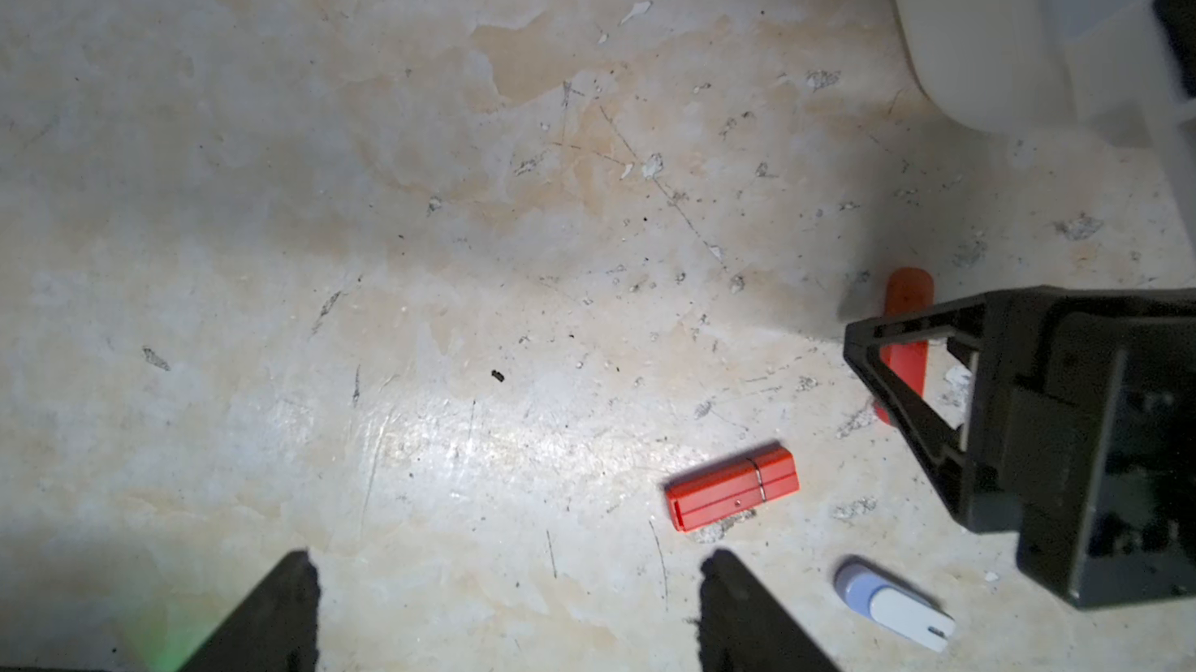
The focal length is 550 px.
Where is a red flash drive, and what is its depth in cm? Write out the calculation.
Pixel: (757, 476)
Endpoints: (670, 510), (794, 463)
Span in pixels = √((794 - 670)² + (510 - 463)²) = 133 px
Actual span ≈ 5.6 cm
Depth = focal length × actual span / span in pixels = 550 × 5.6 / 133 = 23.2 cm
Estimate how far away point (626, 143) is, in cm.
21.3
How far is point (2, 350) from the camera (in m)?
0.193
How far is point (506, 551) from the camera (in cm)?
22.4
